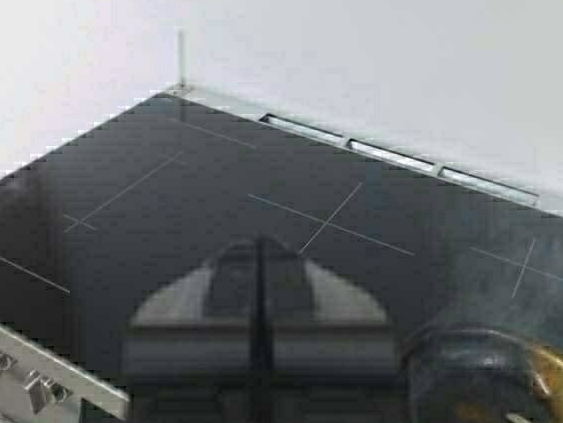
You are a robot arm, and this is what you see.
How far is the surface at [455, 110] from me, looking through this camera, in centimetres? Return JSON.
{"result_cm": 92.7}
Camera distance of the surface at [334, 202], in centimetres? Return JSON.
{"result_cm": 86.7}
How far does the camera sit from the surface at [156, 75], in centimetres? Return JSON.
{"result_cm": 116.4}
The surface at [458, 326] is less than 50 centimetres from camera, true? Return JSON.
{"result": false}
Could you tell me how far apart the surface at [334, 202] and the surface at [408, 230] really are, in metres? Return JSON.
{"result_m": 0.103}
